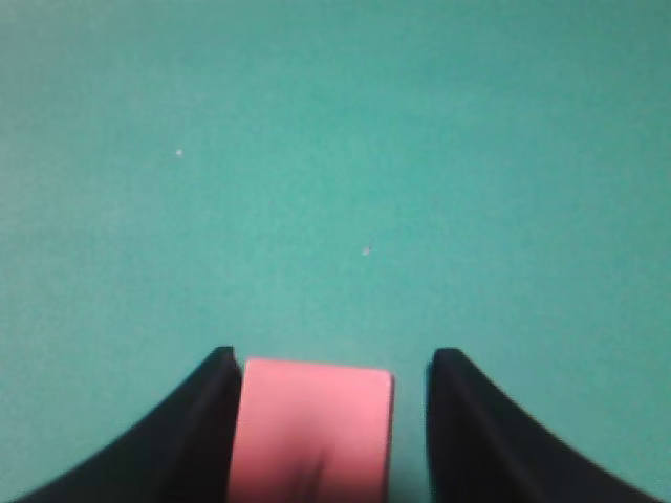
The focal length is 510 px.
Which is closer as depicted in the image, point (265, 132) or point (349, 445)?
point (349, 445)

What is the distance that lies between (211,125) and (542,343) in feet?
0.38

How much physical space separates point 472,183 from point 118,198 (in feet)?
0.35

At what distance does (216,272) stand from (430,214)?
63 mm

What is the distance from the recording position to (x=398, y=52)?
0.16m

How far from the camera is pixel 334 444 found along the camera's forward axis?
102 millimetres

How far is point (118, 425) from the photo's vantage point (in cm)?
14.0

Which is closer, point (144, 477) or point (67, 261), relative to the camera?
point (144, 477)

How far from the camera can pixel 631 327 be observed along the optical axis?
131 millimetres

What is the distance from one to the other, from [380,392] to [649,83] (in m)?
0.12

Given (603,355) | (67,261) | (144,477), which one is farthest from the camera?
(67,261)

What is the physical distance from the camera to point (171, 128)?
0.535ft

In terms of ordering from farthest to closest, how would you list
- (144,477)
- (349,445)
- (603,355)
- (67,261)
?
(67,261)
(603,355)
(349,445)
(144,477)

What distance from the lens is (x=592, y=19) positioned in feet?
0.51

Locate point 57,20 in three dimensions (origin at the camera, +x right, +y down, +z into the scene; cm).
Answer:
(-9.8, -7.4, 18.1)

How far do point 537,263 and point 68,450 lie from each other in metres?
0.14

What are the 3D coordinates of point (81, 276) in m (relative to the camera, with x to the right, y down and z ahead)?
(-0.076, 0.013, 0.154)

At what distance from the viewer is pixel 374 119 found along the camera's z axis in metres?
0.15

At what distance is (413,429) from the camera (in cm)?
13.0

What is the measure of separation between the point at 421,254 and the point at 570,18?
8.5cm

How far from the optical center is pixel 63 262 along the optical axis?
0.16 m

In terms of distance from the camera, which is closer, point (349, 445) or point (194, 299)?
point (349, 445)

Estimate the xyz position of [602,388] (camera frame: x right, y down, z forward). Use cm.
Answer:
(6.5, 3.8, 12.7)
